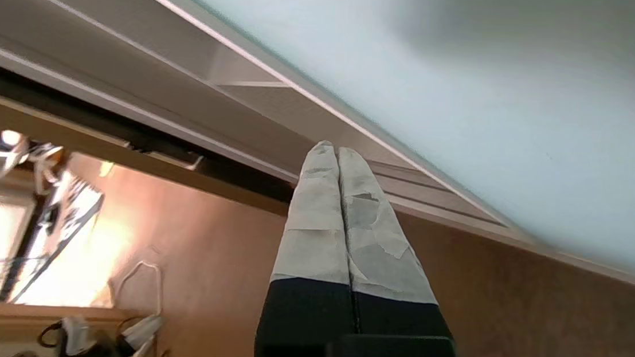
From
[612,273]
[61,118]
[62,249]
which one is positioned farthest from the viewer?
[62,249]

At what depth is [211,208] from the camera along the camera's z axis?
5.285 feet

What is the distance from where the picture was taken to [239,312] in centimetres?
127.6

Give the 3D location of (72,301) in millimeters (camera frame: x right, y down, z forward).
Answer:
(-1602, 802, 2316)

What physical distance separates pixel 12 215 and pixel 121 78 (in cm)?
350.5

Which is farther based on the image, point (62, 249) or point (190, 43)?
point (62, 249)

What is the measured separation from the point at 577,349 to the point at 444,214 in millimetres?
327

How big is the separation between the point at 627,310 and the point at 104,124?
1119 millimetres

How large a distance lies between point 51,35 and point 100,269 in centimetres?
199.1

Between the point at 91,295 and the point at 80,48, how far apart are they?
200.7 centimetres

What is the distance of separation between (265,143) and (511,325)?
67.0 cm

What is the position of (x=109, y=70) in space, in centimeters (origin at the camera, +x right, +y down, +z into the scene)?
(-41.8, -21.8, 71.4)

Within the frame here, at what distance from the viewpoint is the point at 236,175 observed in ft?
3.596

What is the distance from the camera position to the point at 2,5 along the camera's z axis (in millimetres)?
612

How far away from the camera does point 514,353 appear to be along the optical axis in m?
0.731

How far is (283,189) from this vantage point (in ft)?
3.945

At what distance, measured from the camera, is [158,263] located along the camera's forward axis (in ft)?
5.865

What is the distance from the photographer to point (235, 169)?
108.6 centimetres

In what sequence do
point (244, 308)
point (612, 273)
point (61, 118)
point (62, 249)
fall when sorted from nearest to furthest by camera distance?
point (612, 273)
point (61, 118)
point (244, 308)
point (62, 249)

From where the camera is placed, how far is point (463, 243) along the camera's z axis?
0.857 metres

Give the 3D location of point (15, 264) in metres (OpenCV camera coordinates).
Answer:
(-2.688, 0.767, 3.125)

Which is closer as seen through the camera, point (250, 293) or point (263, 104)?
point (263, 104)
